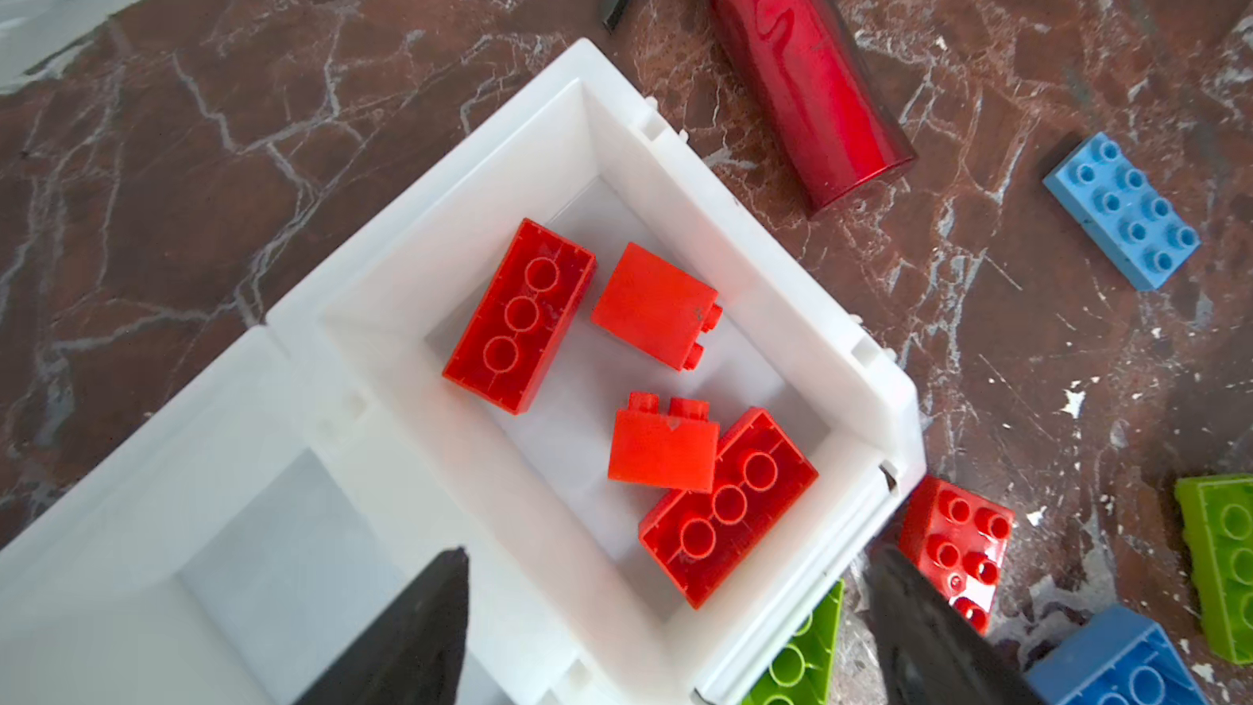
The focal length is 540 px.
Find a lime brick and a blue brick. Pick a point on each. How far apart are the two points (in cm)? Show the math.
Lime brick: at (1241, 571), depth ≈ 22.0 cm
Blue brick: at (1098, 187), depth ≈ 24.2 cm
Gap in the image plane ≈ 15.7 cm
Depth gap = 24.2 - 22.0 = 2.2 cm
Straight-line distance = √(gap in the image plane² + depth gap²) = √(15.7² + 2.2²) = 15.9 cm
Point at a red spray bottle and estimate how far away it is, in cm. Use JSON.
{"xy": [780, 28], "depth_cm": 20.8}
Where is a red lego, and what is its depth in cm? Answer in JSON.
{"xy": [510, 342], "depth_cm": 20.5}
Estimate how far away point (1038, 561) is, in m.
0.224
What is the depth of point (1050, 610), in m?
0.221
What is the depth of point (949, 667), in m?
0.068
